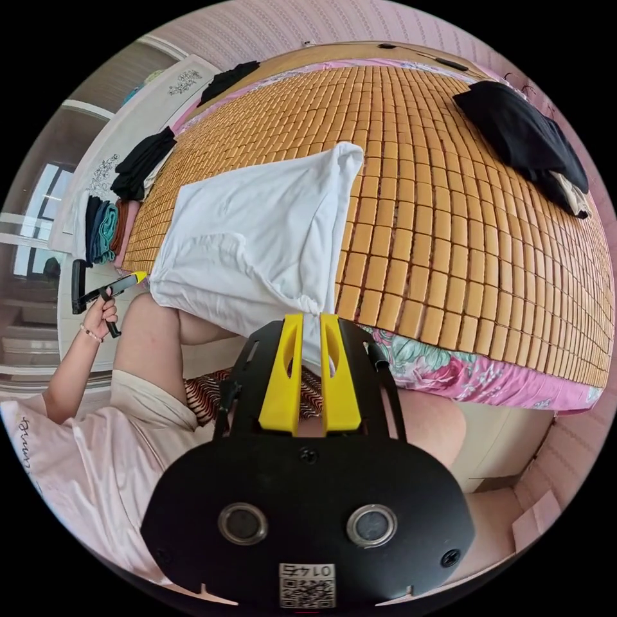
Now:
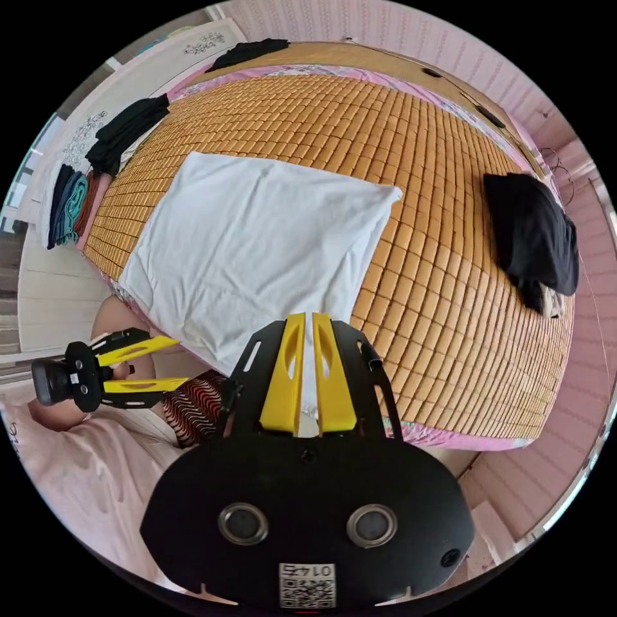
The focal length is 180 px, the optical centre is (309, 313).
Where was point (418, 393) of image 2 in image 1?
[467, 306]
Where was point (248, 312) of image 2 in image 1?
[253, 250]
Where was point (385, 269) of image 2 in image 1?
[380, 179]
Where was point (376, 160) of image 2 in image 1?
[350, 112]
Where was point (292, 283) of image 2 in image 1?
[289, 211]
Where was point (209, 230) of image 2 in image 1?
[220, 203]
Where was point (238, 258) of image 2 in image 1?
[244, 212]
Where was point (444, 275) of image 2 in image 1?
[446, 174]
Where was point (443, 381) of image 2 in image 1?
[495, 288]
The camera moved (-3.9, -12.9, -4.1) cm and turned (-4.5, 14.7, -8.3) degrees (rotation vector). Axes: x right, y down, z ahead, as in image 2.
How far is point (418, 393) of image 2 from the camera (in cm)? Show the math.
In image 1: (467, 306)
Lens distortion: too large to triangulate
Depth ≈ 24.7 cm
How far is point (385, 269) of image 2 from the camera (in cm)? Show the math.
In image 1: (380, 179)
Lens distortion: too large to triangulate
Depth ≈ 25.3 cm
